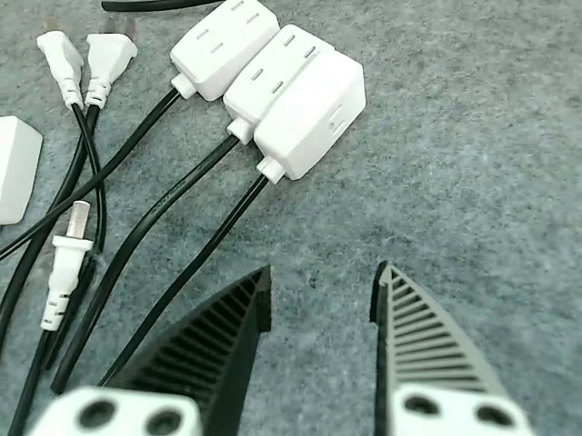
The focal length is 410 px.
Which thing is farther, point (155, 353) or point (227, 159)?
point (227, 159)

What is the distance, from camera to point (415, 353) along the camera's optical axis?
3.51 inches

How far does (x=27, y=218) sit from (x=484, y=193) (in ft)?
0.659

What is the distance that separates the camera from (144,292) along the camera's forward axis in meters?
0.169

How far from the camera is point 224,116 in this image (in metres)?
0.195

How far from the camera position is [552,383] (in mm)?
139

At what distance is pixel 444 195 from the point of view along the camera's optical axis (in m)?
0.168

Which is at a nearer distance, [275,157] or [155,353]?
[155,353]

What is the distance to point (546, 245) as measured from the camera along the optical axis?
0.156 metres

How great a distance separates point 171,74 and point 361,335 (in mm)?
154

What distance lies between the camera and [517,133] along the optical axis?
0.569 feet

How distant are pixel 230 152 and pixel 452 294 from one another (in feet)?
0.361

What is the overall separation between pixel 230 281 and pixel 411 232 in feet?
0.247

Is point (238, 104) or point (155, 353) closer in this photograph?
point (155, 353)

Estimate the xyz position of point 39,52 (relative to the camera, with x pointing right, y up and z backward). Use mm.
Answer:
(-132, 87, -224)

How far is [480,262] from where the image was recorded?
15.7 cm

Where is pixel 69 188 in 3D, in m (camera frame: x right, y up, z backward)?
(-0.097, 0.011, -0.188)

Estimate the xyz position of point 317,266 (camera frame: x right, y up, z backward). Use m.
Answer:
(0.014, -0.021, -0.165)

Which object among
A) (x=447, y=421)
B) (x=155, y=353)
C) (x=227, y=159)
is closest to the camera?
(x=447, y=421)

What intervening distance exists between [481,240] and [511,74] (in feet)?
0.260

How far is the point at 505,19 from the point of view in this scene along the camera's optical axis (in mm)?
194

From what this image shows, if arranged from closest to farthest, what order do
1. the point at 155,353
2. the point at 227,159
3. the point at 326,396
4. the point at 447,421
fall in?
the point at 447,421 → the point at 155,353 → the point at 326,396 → the point at 227,159

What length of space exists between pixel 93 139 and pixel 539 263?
0.656ft
